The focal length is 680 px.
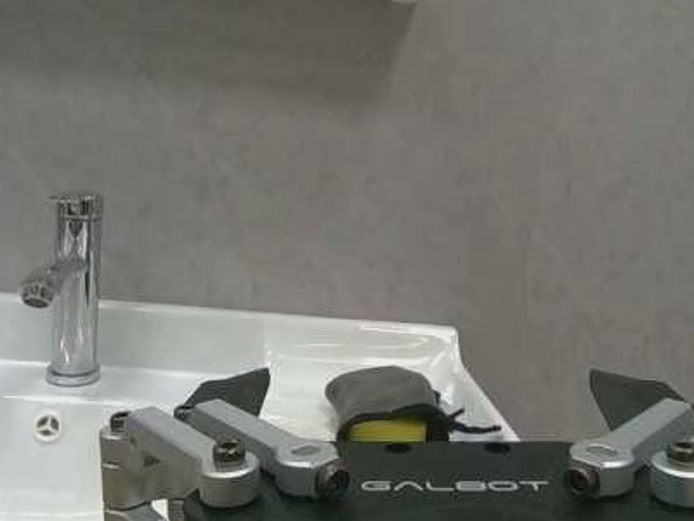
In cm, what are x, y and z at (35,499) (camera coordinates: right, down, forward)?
(-28.1, 21.6, 64.4)

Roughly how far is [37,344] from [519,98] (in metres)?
0.597

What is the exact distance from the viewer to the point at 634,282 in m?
0.809

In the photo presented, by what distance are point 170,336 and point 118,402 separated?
0.099 m

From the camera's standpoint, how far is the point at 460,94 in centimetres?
76.5

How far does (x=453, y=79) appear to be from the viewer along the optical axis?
0.762 meters

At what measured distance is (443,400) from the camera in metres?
0.710

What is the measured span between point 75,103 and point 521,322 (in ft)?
1.840

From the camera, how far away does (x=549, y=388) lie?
821 millimetres

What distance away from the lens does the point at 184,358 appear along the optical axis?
757 mm

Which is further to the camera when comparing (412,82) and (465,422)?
(412,82)

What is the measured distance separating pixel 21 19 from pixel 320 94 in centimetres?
32.2

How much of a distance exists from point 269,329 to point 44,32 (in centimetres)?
39.8

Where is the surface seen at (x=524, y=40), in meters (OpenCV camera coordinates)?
(0.206, -0.255, 0.761)

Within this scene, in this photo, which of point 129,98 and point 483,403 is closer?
point 483,403

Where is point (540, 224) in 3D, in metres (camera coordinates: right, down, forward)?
(0.231, -0.042, 0.792)

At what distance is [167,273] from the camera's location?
30.39 inches

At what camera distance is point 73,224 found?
2.197ft

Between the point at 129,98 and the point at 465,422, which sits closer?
the point at 465,422

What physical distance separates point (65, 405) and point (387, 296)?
13.81 inches

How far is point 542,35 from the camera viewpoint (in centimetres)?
76.1
